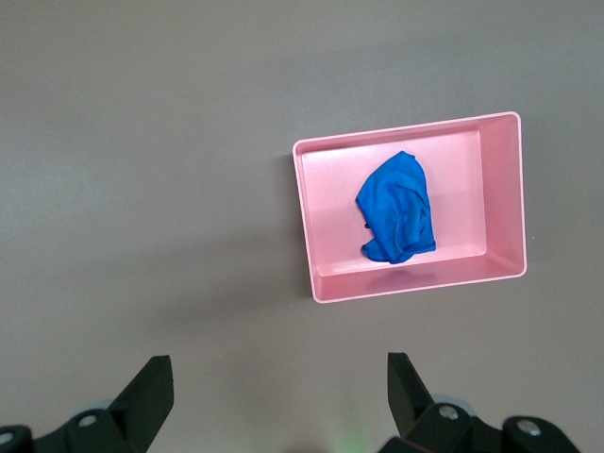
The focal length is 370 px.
[request] Along the viewing direction, how far away is the spot at pixel <475, 256>? Report lengths in inches. Reply in plain English.
[reply] The spot at pixel <475, 256> has a depth from the camera of 24.9 inches.
[request] how far behind the spot at pixel <388, 284>, depth-wise, is the spot at pixel <27, 355>? Report lengths in inches. Reply in plain English.
[reply] Measured from the camera, the spot at pixel <27, 355> sits behind the spot at pixel <388, 284> by 3.6 inches.
[request] Estimate depth: the spot at pixel <304, 22>. Report lengths in inches. Reply in plain English.
[reply] Seen from the camera, the spot at pixel <304, 22> lies at a depth of 22.5 inches.
